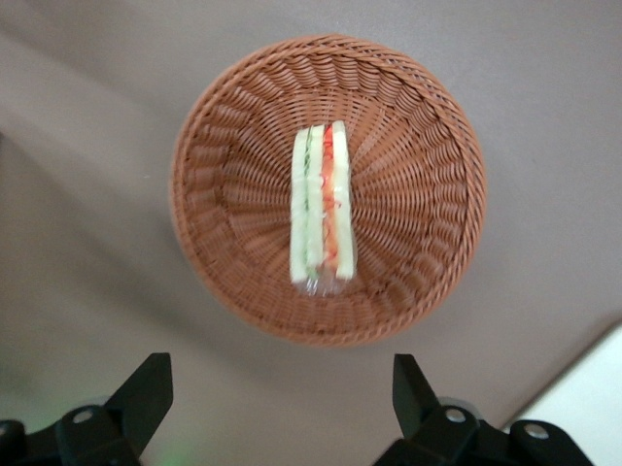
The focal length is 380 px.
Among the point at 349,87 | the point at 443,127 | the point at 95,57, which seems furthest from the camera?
the point at 95,57

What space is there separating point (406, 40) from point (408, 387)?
1.075 ft

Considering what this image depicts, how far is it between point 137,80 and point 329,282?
29.2 cm

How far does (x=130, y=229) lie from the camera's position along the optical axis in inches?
17.39

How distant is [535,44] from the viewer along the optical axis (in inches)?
13.21

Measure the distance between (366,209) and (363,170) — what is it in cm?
4.0

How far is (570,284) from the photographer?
400 mm

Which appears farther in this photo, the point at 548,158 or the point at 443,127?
the point at 548,158

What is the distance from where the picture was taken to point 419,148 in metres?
0.36

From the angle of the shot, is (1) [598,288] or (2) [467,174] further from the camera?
(1) [598,288]

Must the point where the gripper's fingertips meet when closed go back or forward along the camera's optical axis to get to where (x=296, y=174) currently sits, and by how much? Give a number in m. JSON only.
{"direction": "forward", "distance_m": 0.168}

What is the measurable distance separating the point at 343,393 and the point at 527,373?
22.0 centimetres

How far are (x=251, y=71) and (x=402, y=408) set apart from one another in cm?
29.6

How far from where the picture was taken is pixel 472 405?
0.46 meters

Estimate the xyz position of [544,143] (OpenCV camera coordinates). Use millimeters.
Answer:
(222, -91, 360)

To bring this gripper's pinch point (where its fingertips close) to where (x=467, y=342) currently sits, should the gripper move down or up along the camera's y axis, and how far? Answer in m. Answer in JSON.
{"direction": "down", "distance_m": 0.069}

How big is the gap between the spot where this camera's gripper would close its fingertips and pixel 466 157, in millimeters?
248

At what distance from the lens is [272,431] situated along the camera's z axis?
0.51 metres

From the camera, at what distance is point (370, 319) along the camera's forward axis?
15.58 inches

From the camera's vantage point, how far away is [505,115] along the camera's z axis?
1.169 feet

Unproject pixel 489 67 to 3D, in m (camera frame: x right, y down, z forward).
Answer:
(0.162, -0.158, 0.346)

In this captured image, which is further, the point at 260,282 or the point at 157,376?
the point at 260,282

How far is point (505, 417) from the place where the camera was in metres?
0.46

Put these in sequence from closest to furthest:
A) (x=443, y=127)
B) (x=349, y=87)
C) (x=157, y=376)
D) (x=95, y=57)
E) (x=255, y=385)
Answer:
1. (x=157, y=376)
2. (x=443, y=127)
3. (x=349, y=87)
4. (x=95, y=57)
5. (x=255, y=385)

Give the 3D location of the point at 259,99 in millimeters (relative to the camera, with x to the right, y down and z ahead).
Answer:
(-52, -133, 361)

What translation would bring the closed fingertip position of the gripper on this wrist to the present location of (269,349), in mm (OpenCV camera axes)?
(-43, 88, 308)

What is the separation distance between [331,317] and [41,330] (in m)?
0.40
